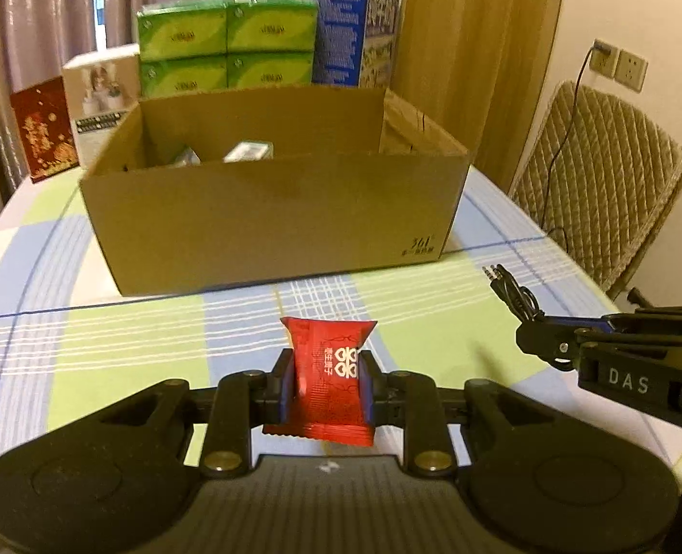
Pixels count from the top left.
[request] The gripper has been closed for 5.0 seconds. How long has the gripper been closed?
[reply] The gripper has been closed for 5.0 seconds.
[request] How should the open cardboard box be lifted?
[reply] Upright, supported from underneath
[request] Could you estimate how far the open cardboard box at 278,224 is from the camera in centimeters? Just the number.
[reply] 29.9
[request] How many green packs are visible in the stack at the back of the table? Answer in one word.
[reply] Four
[request] Judging by depth only, is the quilted chair at 601,181 nearer to the viewer than the point at 355,36? Return a boolean.
[reply] False
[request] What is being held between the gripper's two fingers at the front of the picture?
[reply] It is a small red sealed packet with white markings.
